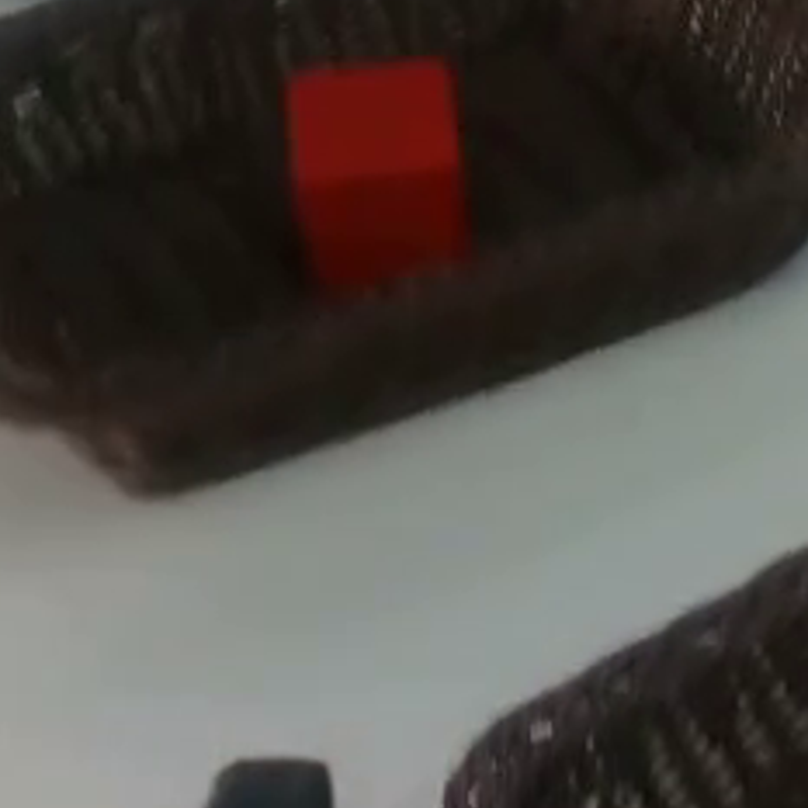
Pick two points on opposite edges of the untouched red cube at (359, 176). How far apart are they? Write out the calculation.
True size: about 4.9 cm
Endpoints: (292, 183), (461, 166)
Size in the image = sqrt((461 - 292)^2 + (183 - 166)^2) = 170 px
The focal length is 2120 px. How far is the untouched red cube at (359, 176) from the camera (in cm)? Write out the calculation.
Depth = focal length * true size / size in the image = 2120 * 4.9 / 170 = 61.1 cm
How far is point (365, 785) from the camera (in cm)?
53.7
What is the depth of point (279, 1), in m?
0.701
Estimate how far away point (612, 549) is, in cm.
58.5
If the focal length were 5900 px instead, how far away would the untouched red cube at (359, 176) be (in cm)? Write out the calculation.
Depth = focal length * true size / size in the image = 5900 * 4.9 / 170 = 170.1 cm
